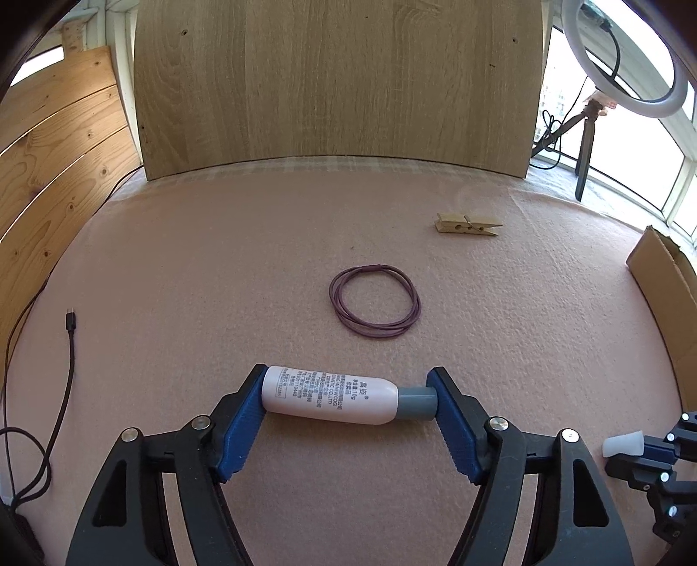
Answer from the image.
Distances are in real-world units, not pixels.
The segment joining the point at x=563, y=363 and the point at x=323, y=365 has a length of 15 cm.
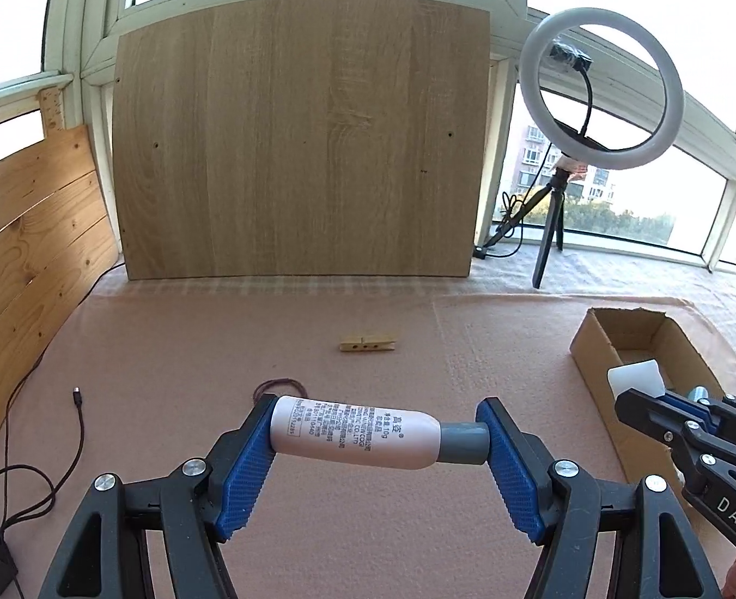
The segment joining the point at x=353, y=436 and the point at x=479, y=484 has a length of 20 cm.
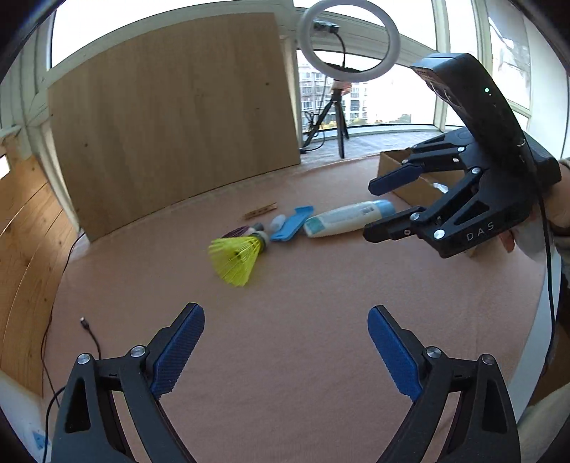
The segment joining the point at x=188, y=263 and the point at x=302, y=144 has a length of 49 cm.
